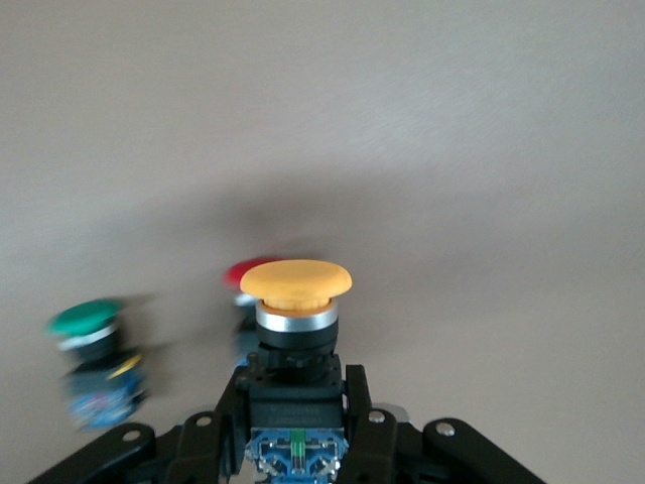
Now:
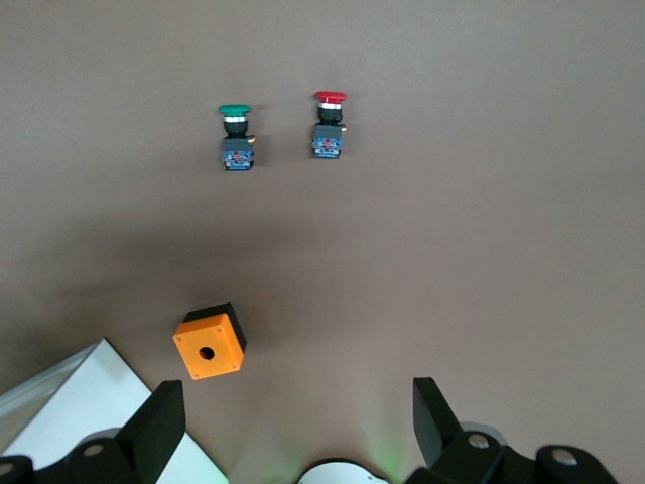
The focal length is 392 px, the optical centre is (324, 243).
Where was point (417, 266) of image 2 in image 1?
out of view
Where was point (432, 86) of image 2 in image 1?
[458, 222]
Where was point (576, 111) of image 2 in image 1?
out of view
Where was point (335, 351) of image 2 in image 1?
out of view
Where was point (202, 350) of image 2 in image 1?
out of view
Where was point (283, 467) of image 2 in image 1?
out of view
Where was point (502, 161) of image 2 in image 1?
[622, 341]
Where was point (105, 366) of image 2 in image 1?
out of view
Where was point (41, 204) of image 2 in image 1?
out of view
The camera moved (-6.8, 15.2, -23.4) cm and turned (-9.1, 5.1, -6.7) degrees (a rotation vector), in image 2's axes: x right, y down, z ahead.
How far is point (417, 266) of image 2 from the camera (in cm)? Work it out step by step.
In image 1: out of view, so can't triangulate
Depth ≈ 56.7 cm
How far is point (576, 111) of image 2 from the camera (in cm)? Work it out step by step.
In image 1: out of view, so can't triangulate
Depth ≈ 49.3 cm
